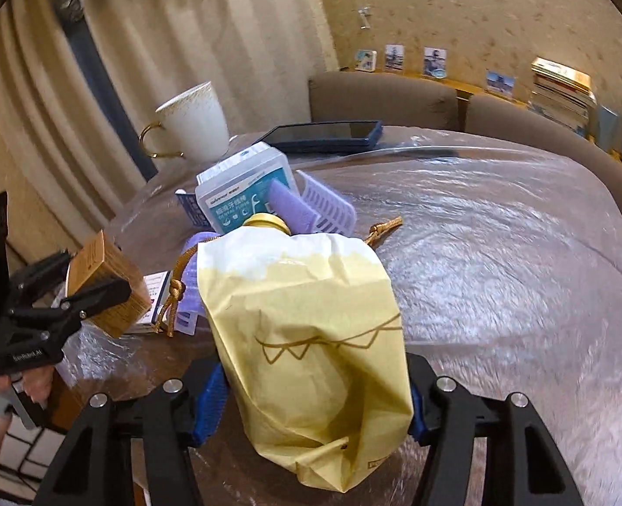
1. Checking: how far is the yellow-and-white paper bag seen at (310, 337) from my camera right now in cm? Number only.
7.0
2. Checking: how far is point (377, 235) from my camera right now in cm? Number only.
18.5
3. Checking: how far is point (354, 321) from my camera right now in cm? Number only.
6.8
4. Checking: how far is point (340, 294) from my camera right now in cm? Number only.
7.5
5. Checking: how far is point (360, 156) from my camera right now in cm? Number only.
26.9
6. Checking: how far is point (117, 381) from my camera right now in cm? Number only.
15.4
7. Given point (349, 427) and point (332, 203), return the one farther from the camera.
point (332, 203)
